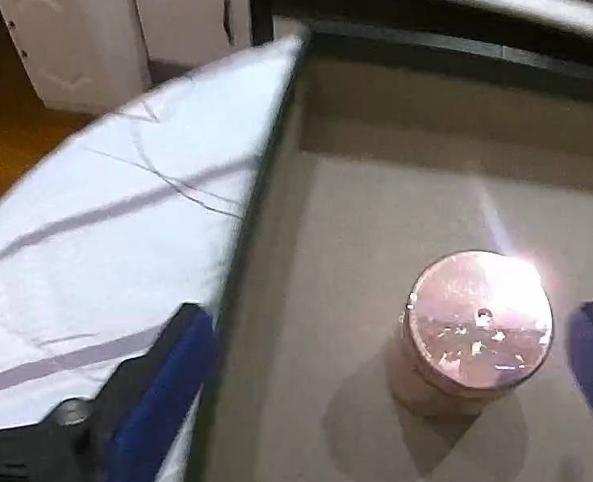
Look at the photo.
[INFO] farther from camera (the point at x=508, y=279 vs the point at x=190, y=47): The point at x=190, y=47
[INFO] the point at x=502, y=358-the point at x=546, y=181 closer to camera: The point at x=502, y=358
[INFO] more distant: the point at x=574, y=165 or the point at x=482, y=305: The point at x=574, y=165
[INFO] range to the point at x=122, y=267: 20.5 centimeters
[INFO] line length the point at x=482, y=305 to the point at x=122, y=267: 14.6 centimeters
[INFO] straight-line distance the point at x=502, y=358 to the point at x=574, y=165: 14.4 centimeters
